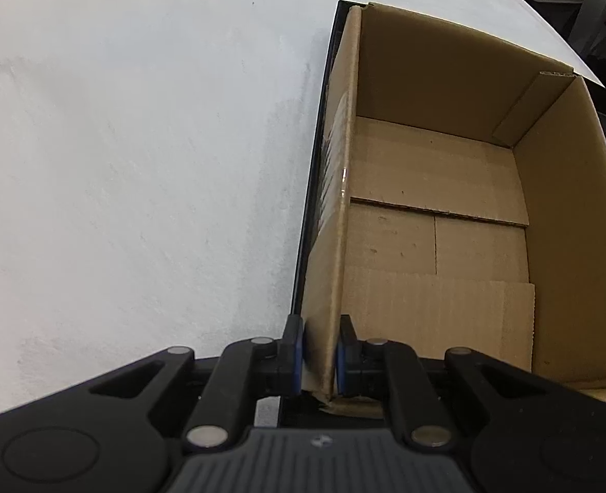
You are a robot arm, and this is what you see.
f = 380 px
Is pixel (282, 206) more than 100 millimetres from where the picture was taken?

Yes.

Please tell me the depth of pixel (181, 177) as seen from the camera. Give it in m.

0.241 metres.

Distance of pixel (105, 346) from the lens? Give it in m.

0.203 metres.

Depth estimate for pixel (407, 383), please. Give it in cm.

8.0 centimetres.

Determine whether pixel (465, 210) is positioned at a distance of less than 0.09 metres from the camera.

No.

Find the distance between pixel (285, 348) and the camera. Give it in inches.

4.3 inches.

